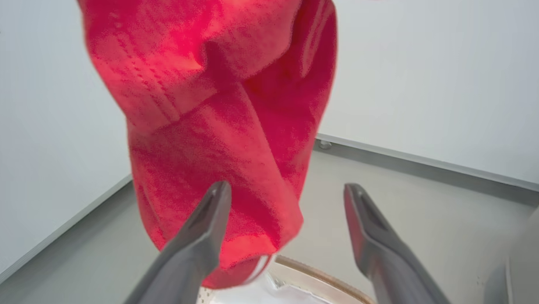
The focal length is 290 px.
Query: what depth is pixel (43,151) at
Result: Pixel (43,151) sits about 67.2cm away.
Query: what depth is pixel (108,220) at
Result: Pixel (108,220) sits about 80.0cm away.
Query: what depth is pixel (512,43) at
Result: Pixel (512,43) sits about 48.1cm away.
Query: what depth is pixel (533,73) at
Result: Pixel (533,73) sits about 48.6cm away.
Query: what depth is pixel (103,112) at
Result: Pixel (103,112) sits about 75.0cm away.
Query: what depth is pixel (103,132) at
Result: Pixel (103,132) sits about 76.6cm away.
